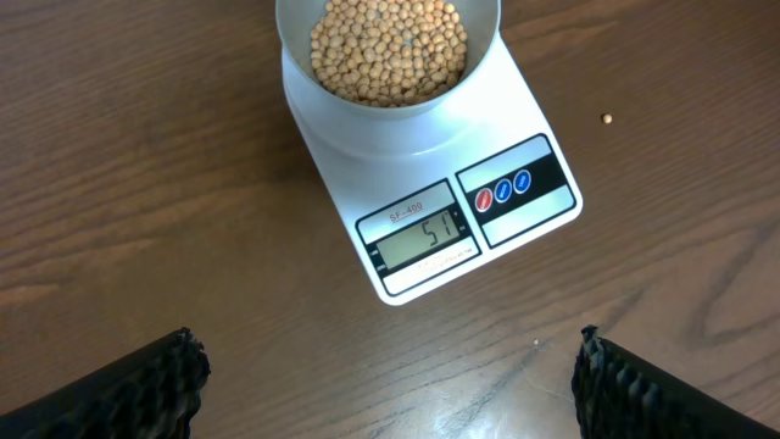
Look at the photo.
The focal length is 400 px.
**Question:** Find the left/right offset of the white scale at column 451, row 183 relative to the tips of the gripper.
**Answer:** 3.8 cm to the right.

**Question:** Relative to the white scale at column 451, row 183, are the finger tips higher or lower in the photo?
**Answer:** Lower.

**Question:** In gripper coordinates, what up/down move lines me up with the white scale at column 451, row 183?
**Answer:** 2.1 cm down.

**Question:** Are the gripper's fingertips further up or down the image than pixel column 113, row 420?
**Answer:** Up.

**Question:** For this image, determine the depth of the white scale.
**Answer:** 26.0 cm.

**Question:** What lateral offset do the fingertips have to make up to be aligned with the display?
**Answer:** 2.7 cm to the right.

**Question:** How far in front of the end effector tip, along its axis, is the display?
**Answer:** 15.9 cm.

